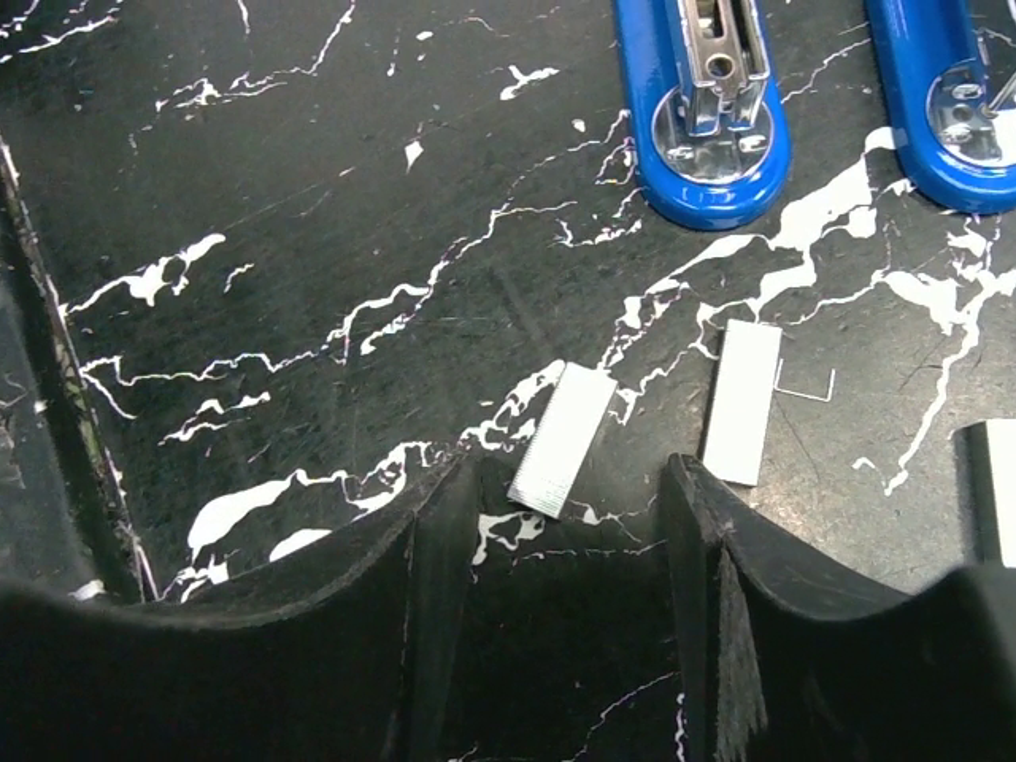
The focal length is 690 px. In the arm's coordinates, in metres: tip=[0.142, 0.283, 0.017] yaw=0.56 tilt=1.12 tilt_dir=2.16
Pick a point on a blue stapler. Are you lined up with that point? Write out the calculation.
Blue stapler: at (704, 96)
Spot straight below the gripper: (570, 471)
Offset right in the picture ~ 0.031 m
Offset up in the picture ~ 0.072 m
Picture right, in the arm's axes = (cos(yaw), sin(yaw)) = (cos(0.56), sin(0.56)) = (0.847, 0.531)
Picture up, in the arm's axes = (-sin(yaw), cos(yaw)) = (-0.531, 0.847)
Move = offset right * picture right + offset up * picture up = 0.031 * (0.847, 0.531) + 0.072 * (-0.531, 0.847) = (-0.012, 0.077) m
Target = tip + move = (0.142, 0.283) + (-0.012, 0.077) = (0.130, 0.360) m
Length of the move = sqrt((-0.012)**2 + 0.077**2) = 0.078 m
Lined up (within 0.02 m)? 0.078 >= 0.02, so no
